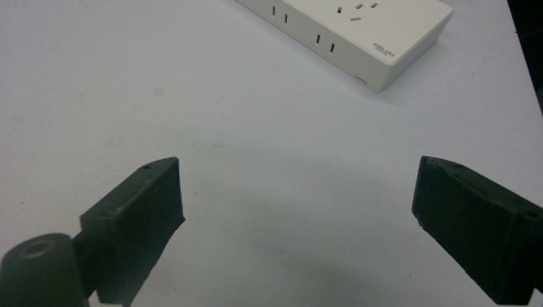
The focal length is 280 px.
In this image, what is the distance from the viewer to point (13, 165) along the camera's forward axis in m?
0.15

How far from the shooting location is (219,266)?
129 millimetres

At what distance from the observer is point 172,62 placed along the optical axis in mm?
194

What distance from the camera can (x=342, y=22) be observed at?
18.5 cm

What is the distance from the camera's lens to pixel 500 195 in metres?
0.07

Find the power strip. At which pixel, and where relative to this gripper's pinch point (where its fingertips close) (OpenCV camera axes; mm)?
(357, 30), offset (48, -88, 70)

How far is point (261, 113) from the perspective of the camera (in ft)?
0.57

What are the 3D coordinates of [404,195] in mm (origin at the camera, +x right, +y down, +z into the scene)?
(72, 23, 150)

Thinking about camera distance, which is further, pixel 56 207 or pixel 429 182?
pixel 56 207

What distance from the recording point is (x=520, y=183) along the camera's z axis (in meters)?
0.16

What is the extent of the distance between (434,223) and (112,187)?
0.15 m

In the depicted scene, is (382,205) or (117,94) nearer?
(382,205)

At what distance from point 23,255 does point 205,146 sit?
11.0 cm

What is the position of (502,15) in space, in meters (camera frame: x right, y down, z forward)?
(0.201, -0.119, 0.240)

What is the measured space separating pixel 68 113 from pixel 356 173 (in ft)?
0.58

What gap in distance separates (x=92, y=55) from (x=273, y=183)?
15.8 centimetres

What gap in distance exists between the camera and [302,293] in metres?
0.12

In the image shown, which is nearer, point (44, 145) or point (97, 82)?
point (44, 145)
